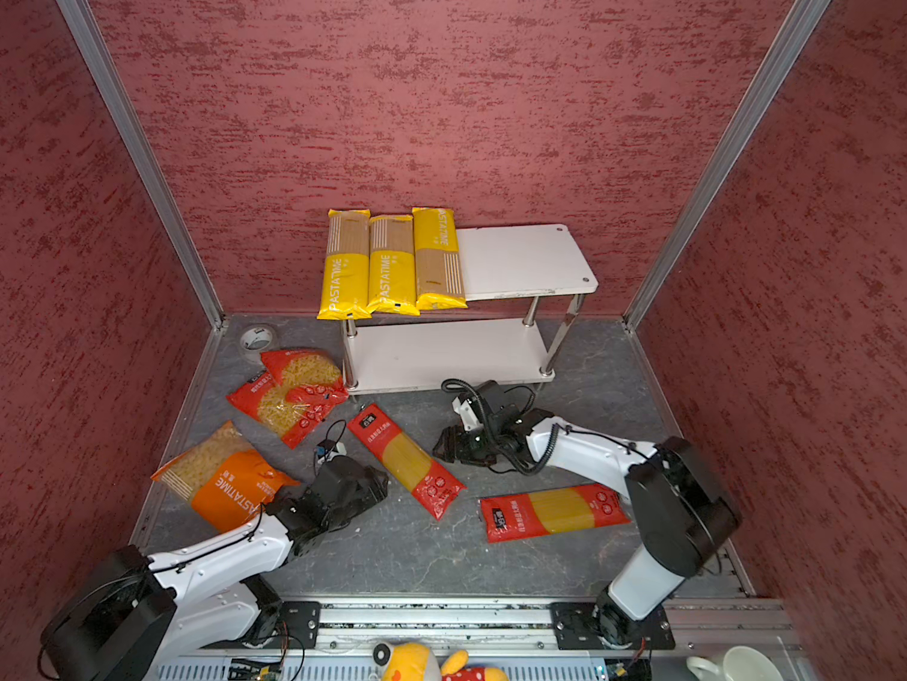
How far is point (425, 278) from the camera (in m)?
0.781
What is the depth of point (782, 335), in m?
0.777
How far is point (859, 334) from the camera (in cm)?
64.4
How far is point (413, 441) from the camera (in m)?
0.969
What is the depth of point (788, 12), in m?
0.728
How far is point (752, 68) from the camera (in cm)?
79.4
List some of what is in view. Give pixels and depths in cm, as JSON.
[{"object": "aluminium base rail", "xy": [316, 671], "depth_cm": 71.5}]
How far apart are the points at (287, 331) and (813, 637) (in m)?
1.230
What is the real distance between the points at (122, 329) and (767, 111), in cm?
130.1
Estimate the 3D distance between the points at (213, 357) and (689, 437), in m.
1.207
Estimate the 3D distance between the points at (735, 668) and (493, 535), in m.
0.396
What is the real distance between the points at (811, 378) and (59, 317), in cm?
123.9
